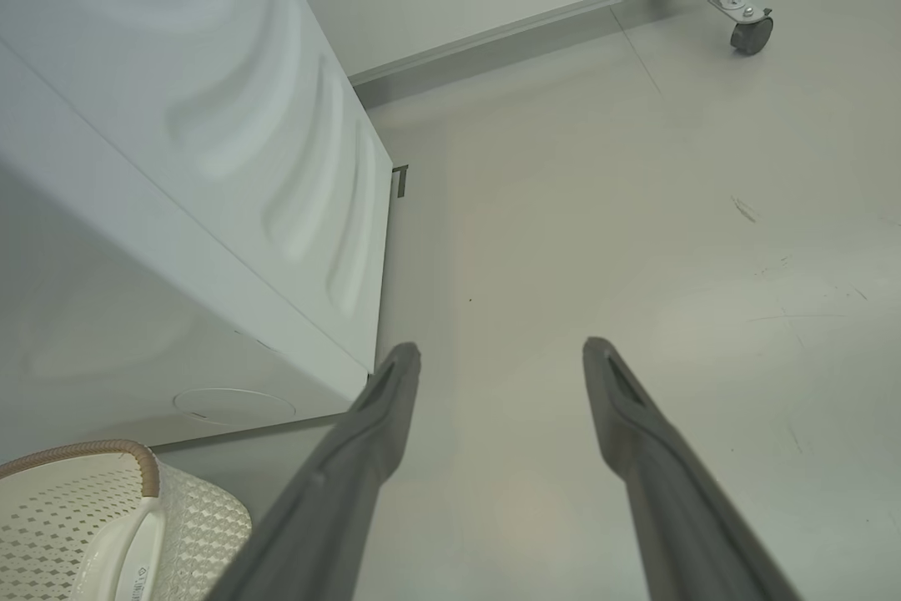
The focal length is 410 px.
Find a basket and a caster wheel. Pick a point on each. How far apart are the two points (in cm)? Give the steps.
Basket: pixel (100, 527), depth ≈ 41.6 cm
Caster wheel: pixel (749, 38), depth ≈ 63.4 cm
Gap in the image plane ≈ 104.9 cm
Depth gap = 63.4 − 41.6 = 21.8 cm
Total distance = √(gap in the image plane² + depth gap²) = √(104.9² + 21.8²) = 107.1 cm
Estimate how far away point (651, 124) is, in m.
0.620
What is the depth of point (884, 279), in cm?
40.4
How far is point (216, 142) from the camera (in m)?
0.311
